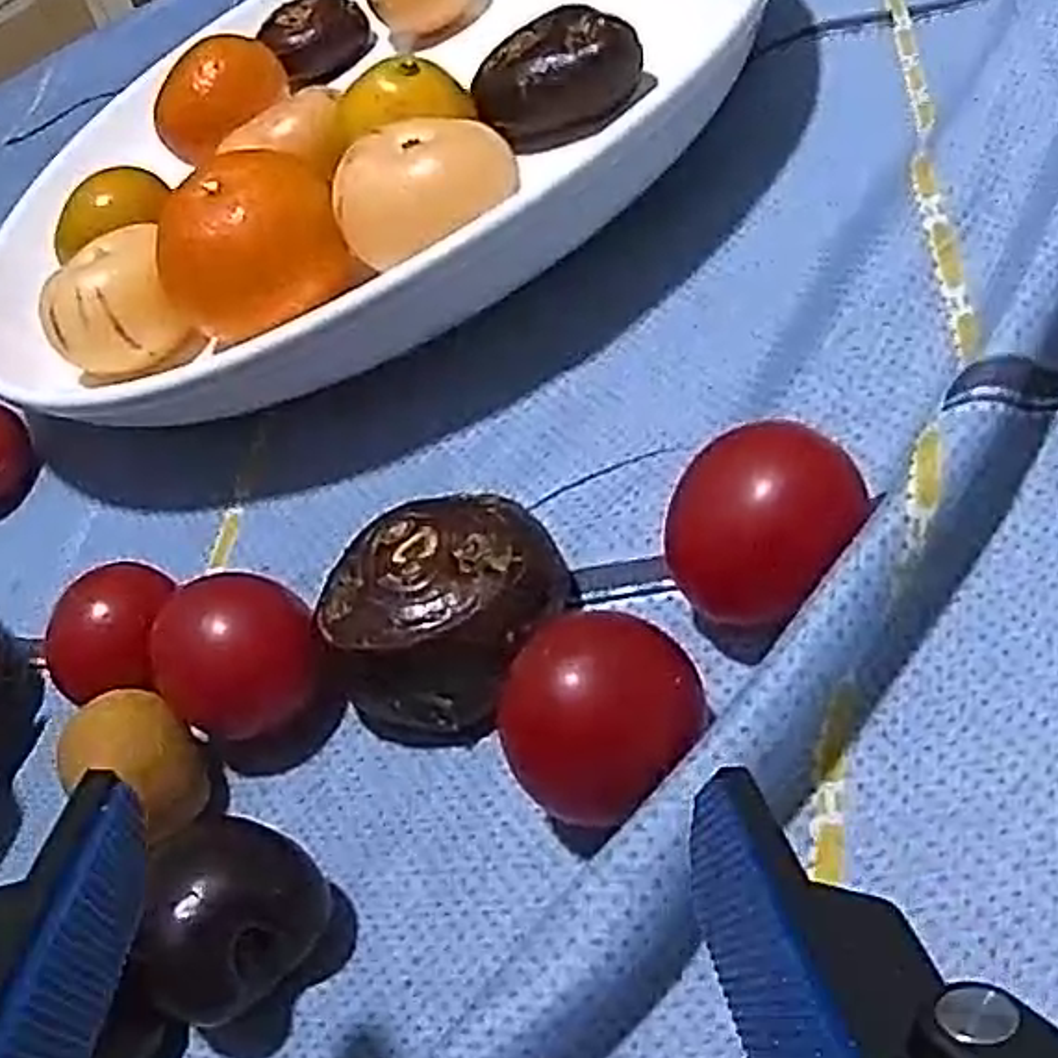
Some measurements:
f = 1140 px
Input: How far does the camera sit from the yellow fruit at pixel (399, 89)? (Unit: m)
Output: 0.263 m.
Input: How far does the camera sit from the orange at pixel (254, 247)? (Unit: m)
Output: 0.251 m.
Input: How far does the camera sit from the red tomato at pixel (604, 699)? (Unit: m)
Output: 0.145 m.
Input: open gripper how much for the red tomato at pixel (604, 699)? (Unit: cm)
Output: 2.5 cm.
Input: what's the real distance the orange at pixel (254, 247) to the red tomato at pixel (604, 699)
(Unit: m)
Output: 0.148 m.
